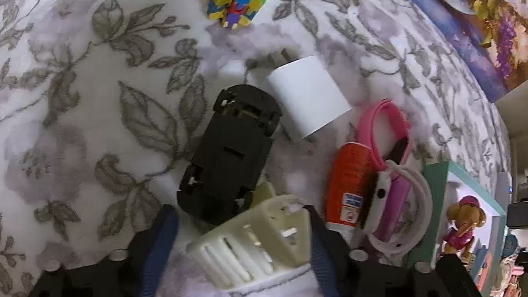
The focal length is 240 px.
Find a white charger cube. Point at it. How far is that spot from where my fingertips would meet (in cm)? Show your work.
Where the fingertips would meet: pixel (235, 210), depth ≈ 13.1 cm
White charger cube: pixel (308, 104), depth ≈ 12.7 cm
Forward = object depth - fingertip depth = 12.7 - 13.1 = -0.4 cm
Right of the fingertips ≈ 4.1 cm
Down from the fingertips ≈ -6.0 cm
Straight-line distance = √(forward² + right² + down²) = √((-0.4)² + 4.1² + (-6.0)²) = 7.3 cm
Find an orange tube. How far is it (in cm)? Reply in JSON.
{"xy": [350, 184], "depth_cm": 13.1}
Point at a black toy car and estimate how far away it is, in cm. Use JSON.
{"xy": [229, 157], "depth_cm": 11.3}
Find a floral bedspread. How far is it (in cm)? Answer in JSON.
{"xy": [44, 84], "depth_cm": 12.1}
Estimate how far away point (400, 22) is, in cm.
21.3
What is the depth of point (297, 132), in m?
0.132
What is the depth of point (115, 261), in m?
0.070
